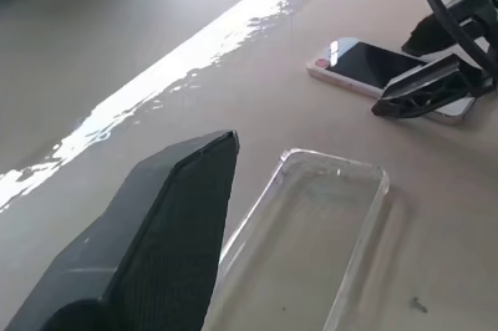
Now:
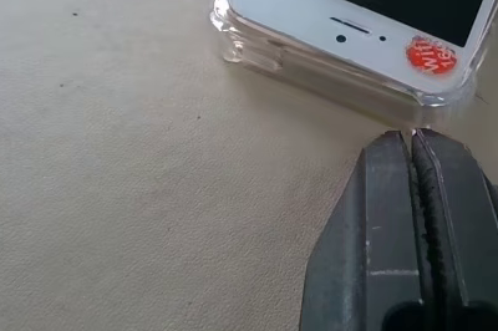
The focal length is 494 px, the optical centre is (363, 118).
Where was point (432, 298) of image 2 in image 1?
on the gripper
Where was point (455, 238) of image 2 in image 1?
on the gripper
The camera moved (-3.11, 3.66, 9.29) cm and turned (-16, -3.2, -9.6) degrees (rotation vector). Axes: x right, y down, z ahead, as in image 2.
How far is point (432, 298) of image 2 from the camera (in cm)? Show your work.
Same point in image 1: it moves with the camera, so can't triangulate
Depth ≈ 6.1 cm
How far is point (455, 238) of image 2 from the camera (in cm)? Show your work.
Same point in image 1: it moves with the camera, so can't triangulate
Depth ≈ 6.4 cm
